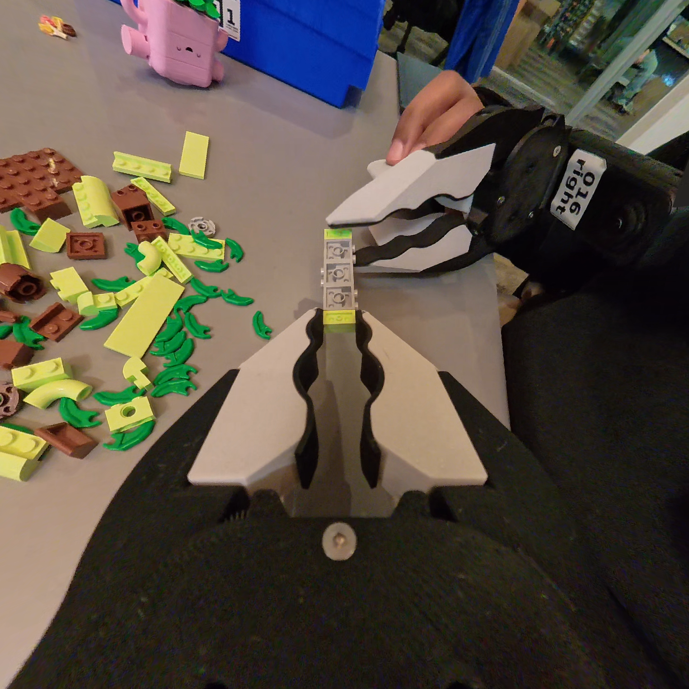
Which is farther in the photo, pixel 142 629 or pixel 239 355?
pixel 239 355

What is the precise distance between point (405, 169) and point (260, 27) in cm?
26.3

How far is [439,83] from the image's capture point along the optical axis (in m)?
0.181

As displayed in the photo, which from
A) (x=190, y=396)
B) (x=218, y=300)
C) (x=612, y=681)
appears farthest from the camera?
(x=218, y=300)

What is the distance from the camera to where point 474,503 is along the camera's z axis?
0.196ft

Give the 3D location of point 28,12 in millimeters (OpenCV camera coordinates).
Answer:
(-251, -264, 230)

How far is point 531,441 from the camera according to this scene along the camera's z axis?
190 millimetres

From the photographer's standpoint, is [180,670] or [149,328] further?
[149,328]

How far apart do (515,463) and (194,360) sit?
0.150m

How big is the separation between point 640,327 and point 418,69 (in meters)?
0.475

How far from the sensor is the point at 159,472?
0.065m

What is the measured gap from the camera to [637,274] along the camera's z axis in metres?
0.212

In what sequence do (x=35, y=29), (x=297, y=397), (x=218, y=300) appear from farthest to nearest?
(x=35, y=29)
(x=218, y=300)
(x=297, y=397)

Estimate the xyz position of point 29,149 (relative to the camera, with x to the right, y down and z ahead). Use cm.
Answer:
(-19.4, -12.1, 17.8)

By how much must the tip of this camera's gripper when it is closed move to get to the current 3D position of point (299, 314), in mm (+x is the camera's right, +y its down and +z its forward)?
(-29, -5, 37)

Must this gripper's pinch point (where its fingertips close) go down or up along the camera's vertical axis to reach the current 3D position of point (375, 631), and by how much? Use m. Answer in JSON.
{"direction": "down", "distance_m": 0.055}

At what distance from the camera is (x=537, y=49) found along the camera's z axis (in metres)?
3.796

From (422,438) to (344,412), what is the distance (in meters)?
0.100

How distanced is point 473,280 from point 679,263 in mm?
124

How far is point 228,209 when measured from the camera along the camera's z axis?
8.21 inches

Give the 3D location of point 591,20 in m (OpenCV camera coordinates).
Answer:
(3.078, -4.035, 3.601)

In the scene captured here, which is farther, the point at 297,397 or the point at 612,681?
the point at 297,397

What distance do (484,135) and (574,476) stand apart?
0.650ft

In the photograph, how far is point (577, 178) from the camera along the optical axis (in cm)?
18.1

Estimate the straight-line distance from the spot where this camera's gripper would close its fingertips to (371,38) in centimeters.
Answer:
29.1

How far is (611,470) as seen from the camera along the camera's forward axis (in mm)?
163

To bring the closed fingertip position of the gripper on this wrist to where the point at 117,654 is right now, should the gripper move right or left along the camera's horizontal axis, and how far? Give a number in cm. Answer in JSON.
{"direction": "left", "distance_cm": 3.0}
